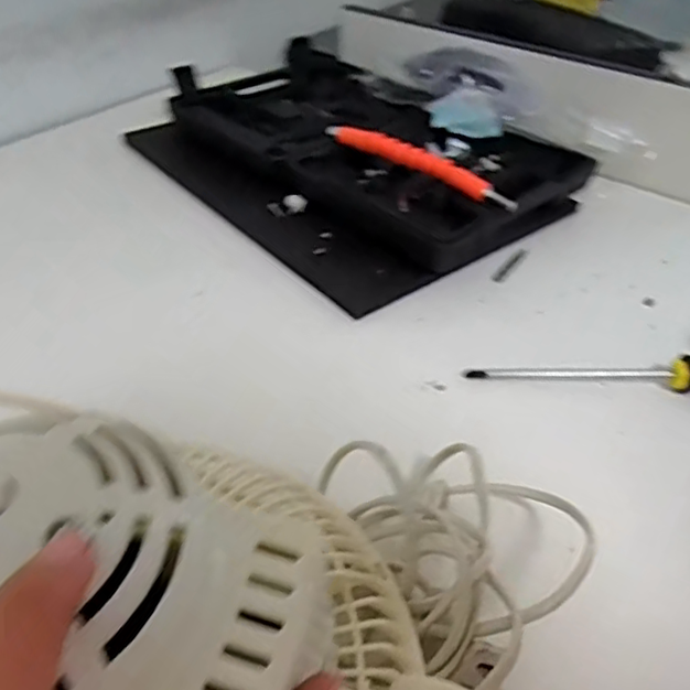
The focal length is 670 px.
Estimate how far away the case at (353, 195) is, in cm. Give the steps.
Edges: (176, 69), (549, 222)
Physical size ~ 35.2 cm
Size in pixels = sqrt((549 - 176)**2 + (222 - 69)**2) = 403 px
Depth = focal length * physical size / size in pixels = 670 * 35.2 / 403 = 58.5 cm
